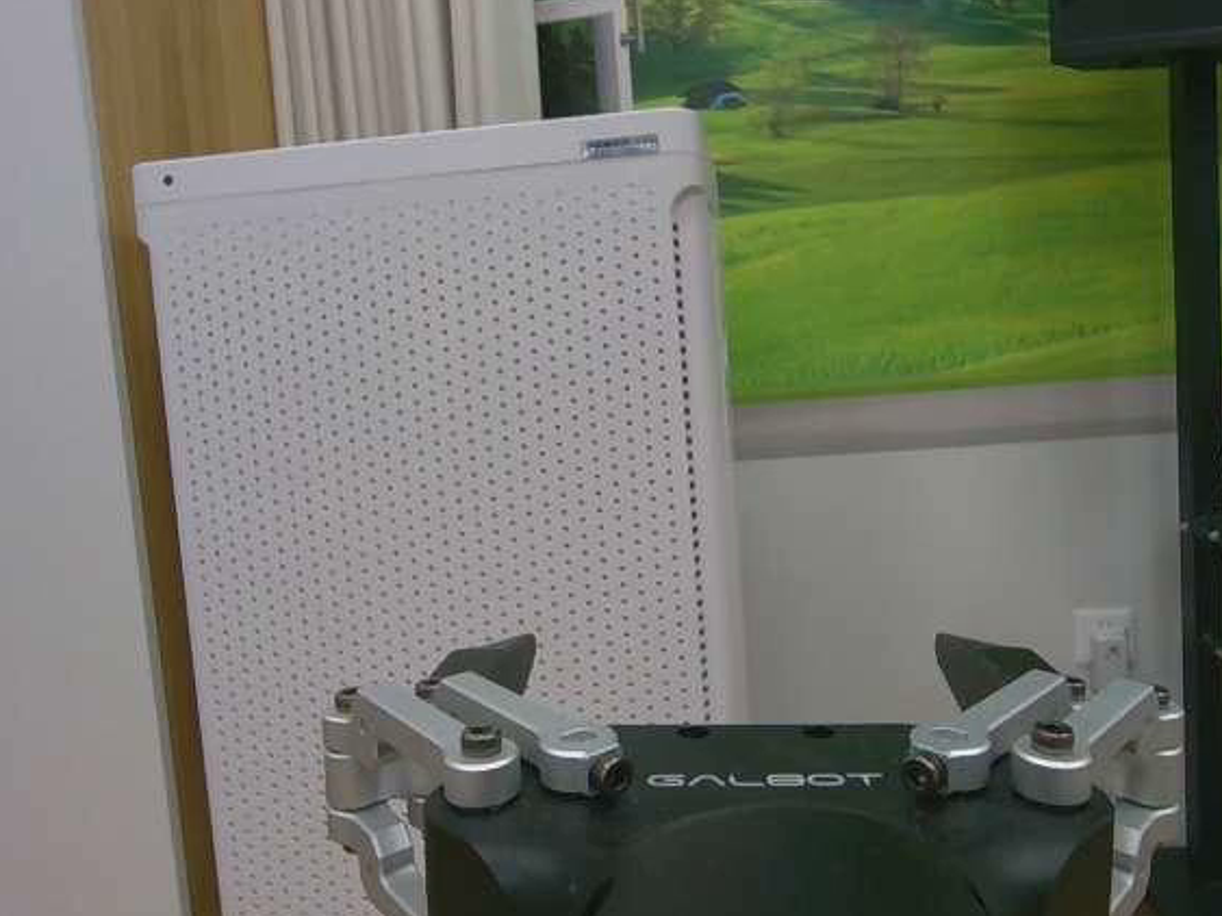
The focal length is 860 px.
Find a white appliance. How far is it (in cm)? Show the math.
Position in the image: (433, 511)
Edges: (186, 571), (732, 512)
Size in pixels = √((732 − 186)² + (571 − 512)²) = 549 px
Real size ≈ 56.1 cm
Distance from the camera = focal length × real size ÷ size in pixels = 860 × 56.1 ÷ 549 = 87.9 cm
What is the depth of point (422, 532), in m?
0.834
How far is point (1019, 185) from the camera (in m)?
1.238
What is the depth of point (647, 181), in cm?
77.9
